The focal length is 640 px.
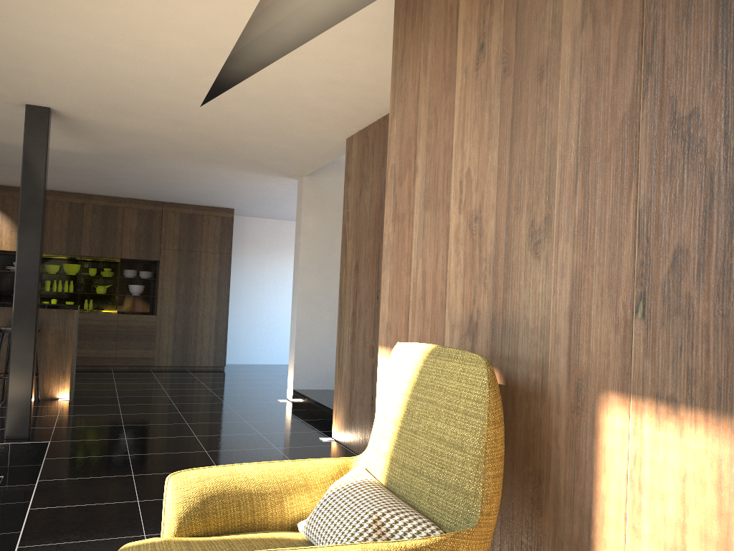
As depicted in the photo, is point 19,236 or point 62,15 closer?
point 62,15

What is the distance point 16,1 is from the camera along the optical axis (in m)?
3.29

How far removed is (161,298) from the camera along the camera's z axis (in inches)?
401

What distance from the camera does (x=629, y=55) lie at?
5.20 feet

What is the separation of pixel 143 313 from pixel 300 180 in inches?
175

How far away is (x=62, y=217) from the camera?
9.64 meters

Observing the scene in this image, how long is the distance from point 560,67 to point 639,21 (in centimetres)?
29

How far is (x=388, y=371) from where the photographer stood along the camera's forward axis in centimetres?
217

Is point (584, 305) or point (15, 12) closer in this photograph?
point (584, 305)

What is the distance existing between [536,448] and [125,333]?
30.2 ft

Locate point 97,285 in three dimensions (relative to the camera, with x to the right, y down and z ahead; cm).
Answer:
(-432, 2, 1021)

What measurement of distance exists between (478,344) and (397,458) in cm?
49

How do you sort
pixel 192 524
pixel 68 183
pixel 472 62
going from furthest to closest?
pixel 68 183 → pixel 472 62 → pixel 192 524

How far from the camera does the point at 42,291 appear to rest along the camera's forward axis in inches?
390

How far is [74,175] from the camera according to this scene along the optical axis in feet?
27.1

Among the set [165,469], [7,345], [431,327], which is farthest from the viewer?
[7,345]

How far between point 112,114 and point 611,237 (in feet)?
15.7

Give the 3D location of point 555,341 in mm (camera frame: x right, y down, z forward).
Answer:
(529, 159, 1780)

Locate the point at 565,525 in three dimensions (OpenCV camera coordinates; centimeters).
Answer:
(53, 65, 170)

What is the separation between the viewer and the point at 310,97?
15.2 ft

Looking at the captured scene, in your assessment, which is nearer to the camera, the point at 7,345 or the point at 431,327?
the point at 431,327

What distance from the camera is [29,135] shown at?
16.9ft

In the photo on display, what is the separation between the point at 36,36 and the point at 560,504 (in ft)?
12.5
